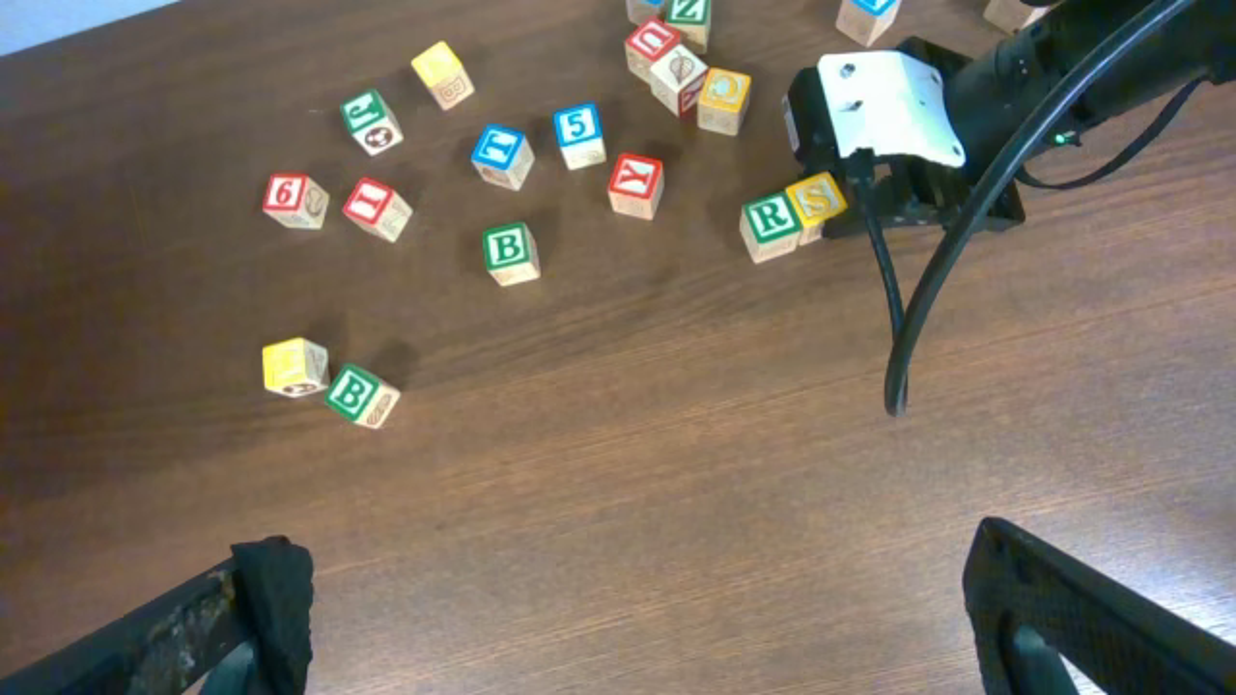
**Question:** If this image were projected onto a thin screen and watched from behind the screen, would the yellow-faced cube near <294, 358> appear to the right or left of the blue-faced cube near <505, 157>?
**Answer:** Right

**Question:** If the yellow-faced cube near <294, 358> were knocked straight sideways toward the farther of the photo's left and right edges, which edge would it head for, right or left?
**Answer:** Right

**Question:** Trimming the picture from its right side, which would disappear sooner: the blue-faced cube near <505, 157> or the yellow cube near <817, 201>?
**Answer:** The yellow cube

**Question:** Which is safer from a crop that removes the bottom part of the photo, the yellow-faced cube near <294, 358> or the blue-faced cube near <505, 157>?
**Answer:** The blue-faced cube

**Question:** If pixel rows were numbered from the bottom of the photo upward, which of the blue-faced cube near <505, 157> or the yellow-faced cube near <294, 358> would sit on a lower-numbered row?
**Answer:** The yellow-faced cube

